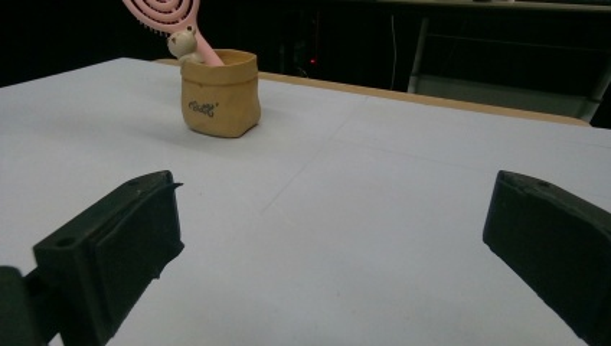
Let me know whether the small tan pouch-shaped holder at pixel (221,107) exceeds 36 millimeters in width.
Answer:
Yes
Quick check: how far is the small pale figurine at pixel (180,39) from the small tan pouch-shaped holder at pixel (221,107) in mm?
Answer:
72
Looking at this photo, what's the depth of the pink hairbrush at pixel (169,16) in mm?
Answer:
296
